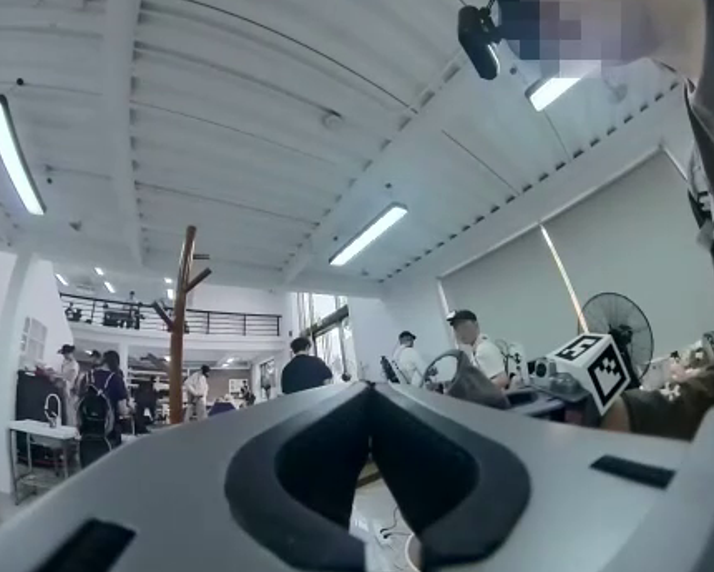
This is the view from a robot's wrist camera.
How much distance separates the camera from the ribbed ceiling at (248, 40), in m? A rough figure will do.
0.94
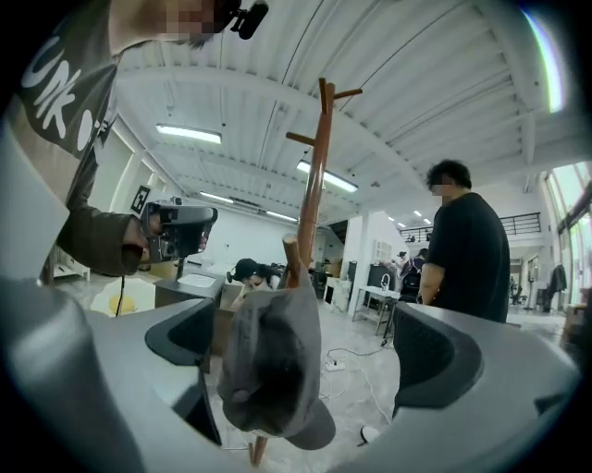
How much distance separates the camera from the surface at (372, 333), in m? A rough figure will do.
2.13
